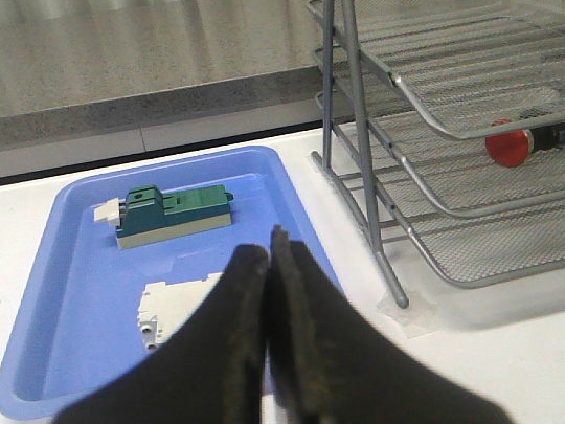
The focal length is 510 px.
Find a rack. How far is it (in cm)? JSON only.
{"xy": [441, 65], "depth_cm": 49.0}
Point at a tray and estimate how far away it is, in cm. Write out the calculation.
Pixel: (75, 338)
Opposite edges: (16, 319), (296, 193)
Span in the image = √((296 − 16)² + (319 − 193)²) = 307 px
Actual span ≈ 28.4 cm
Distance from the camera = focal length × actual span ÷ span in the image = 510 × 28.4 ÷ 307 = 47.2 cm
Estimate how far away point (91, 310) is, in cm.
47.0
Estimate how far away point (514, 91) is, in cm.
43.8
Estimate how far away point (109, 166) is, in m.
0.72
